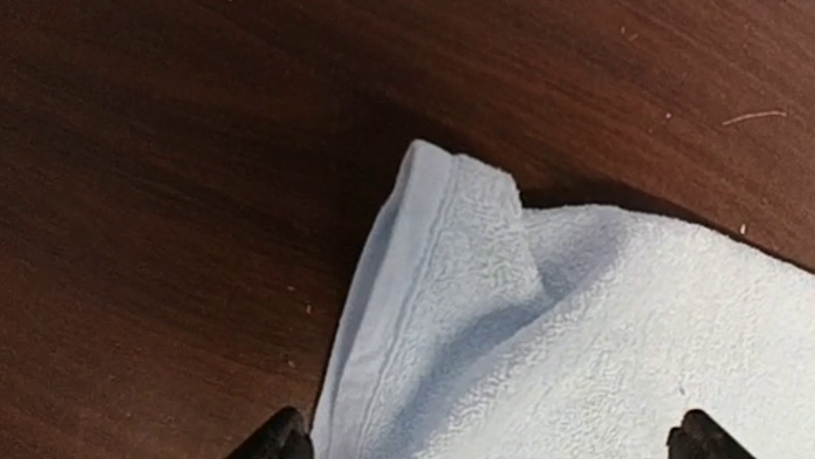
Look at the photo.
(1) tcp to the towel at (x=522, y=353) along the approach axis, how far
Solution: 8 centimetres
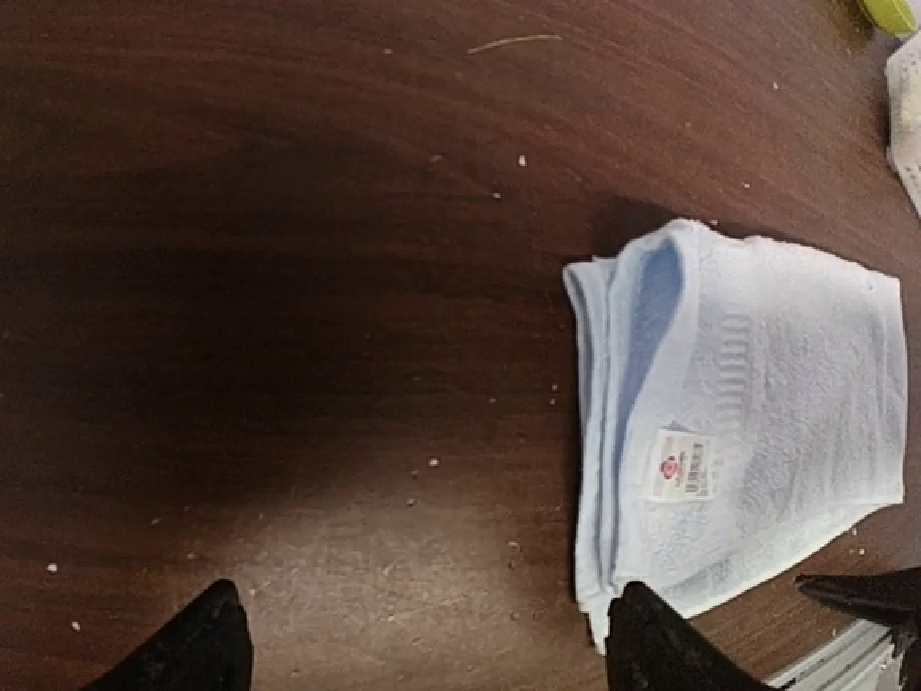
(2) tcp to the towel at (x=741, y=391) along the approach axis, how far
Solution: 13 centimetres
